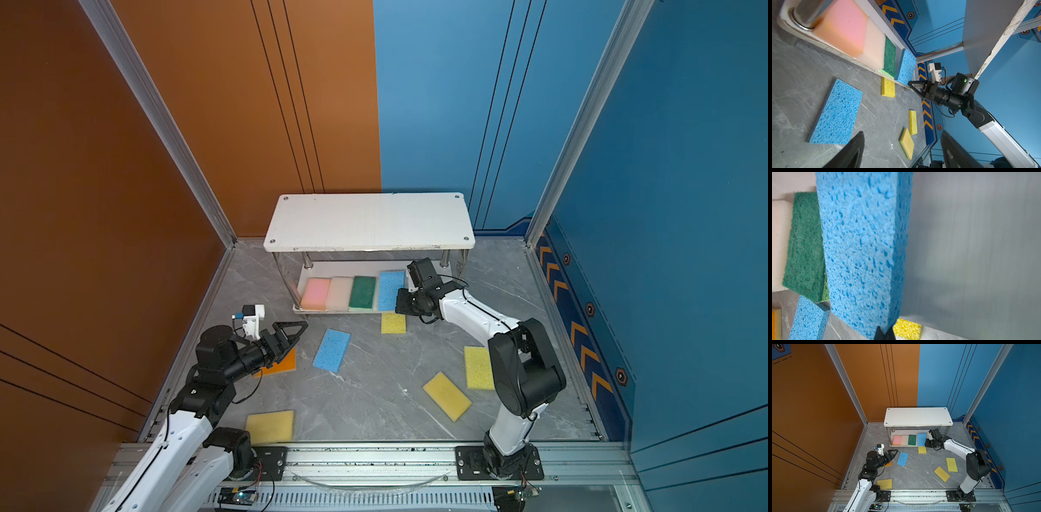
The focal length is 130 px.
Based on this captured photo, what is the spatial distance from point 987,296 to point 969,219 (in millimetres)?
56

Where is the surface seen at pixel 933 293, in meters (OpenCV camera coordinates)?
(0.022, 0.030, 0.112)

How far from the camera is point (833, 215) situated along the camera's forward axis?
0.273 ft

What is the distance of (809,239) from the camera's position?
0.424 ft

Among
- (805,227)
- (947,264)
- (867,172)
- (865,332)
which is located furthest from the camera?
(805,227)

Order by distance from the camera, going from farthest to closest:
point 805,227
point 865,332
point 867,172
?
point 805,227, point 865,332, point 867,172

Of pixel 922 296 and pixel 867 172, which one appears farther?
pixel 922 296

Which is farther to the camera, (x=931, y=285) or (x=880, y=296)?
(x=931, y=285)

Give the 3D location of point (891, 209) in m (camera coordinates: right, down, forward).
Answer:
(-0.008, -0.023, 0.065)

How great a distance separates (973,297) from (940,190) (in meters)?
0.086

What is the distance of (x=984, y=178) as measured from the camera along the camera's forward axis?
10.9 centimetres

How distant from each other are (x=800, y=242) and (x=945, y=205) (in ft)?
0.532

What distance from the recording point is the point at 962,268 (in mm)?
108

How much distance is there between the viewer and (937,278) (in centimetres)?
11.2

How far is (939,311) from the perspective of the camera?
0.362ft

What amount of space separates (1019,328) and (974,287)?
0.034 m

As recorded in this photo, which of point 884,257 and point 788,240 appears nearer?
point 884,257

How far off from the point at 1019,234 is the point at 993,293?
4.2 cm

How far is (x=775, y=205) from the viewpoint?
0.464 feet

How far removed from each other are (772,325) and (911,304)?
0.352m

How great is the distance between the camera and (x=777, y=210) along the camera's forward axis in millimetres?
139

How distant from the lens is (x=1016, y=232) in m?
0.102

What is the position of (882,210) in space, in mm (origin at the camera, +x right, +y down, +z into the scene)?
(-13, -23, 68)
